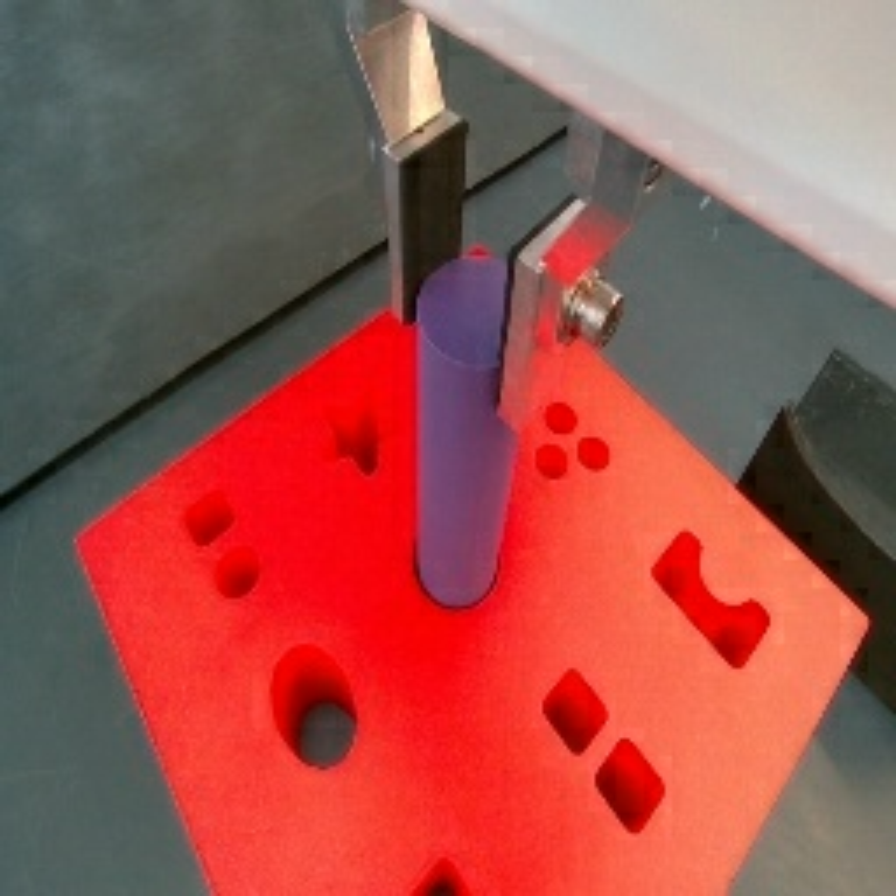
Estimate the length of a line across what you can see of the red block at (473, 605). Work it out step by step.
Physical span: about 29.3 cm
Edges: (103, 605), (848, 605)
Span in the image = 848 - 103 = 745 px
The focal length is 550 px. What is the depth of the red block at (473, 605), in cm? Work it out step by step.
Depth = focal length * physical span / span in the image = 550 * 29.3 / 745 = 21.6 cm
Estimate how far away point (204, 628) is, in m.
0.21
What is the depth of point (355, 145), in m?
0.37
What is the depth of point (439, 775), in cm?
18.5
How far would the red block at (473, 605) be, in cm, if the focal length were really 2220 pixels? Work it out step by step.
Depth = focal length * physical span / span in the image = 2220 * 29.3 / 745 = 87.3 cm
